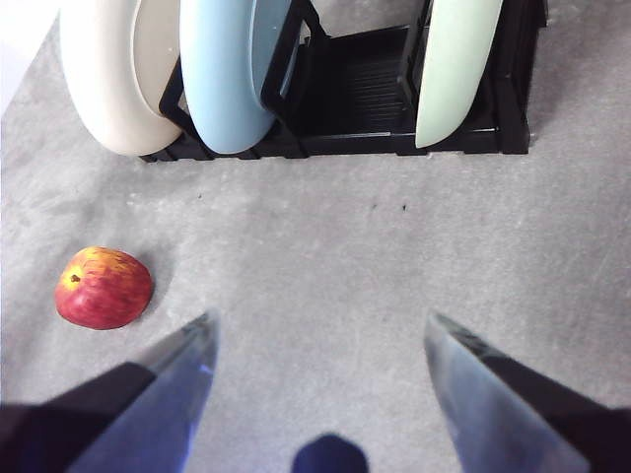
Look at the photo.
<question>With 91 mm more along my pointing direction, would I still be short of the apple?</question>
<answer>Yes.</answer>
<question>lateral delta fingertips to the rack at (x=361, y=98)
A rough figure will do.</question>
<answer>Right: 33 mm.</answer>
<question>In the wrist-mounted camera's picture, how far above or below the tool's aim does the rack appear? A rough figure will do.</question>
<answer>Up: 44 mm.</answer>
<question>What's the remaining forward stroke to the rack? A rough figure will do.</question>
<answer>Roughly 285 mm.</answer>
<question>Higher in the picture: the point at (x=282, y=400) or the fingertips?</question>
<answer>The fingertips.</answer>
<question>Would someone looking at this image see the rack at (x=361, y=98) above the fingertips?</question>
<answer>Yes.</answer>
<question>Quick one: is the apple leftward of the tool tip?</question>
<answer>Yes.</answer>
